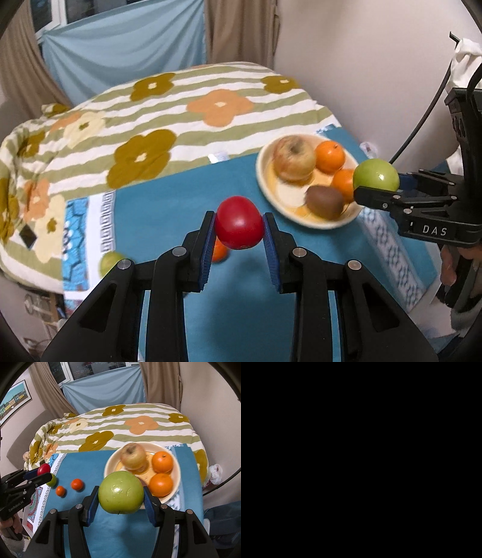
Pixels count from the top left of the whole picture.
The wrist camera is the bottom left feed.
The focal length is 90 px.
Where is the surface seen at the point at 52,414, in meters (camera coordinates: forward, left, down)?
(1.160, 1.271, -0.943)

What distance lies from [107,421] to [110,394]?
0.727 meters

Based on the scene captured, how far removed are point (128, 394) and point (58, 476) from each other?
1.424m

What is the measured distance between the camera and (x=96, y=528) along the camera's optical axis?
190 millimetres

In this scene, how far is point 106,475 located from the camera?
0.778ft

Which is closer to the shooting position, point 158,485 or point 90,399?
point 158,485

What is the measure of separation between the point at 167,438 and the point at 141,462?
474mm

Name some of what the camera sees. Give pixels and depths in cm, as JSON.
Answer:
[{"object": "plate", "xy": [109, 467], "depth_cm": 25.6}]

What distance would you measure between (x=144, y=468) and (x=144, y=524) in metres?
0.152

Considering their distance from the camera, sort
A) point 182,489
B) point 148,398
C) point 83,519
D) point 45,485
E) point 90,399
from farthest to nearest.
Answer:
point 90,399 → point 148,398 → point 45,485 → point 182,489 → point 83,519

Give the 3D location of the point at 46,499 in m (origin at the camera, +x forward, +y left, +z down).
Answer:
(0.262, 0.294, 0.135)

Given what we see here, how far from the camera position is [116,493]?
89mm

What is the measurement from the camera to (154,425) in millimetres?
668

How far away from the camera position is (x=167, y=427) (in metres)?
0.624

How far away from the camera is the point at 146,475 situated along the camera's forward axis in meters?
0.245

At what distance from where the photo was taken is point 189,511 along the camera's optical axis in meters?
0.059

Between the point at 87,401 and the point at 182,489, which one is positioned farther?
the point at 87,401

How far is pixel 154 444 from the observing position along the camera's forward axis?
0.269 m
